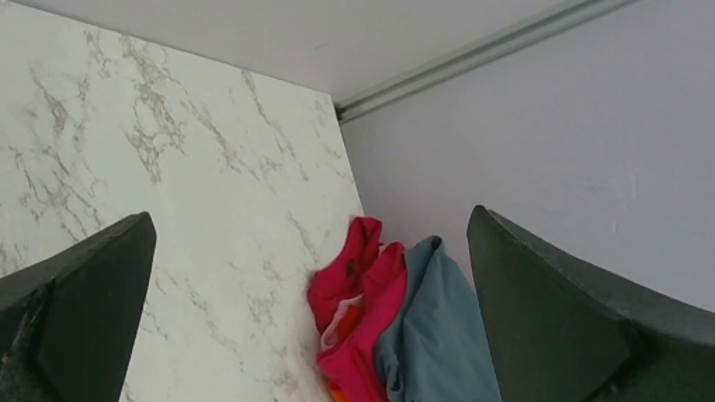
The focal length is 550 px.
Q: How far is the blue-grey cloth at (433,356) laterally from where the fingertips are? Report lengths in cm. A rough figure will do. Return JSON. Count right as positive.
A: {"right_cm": 12}
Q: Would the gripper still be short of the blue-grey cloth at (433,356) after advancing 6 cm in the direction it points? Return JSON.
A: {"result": true}
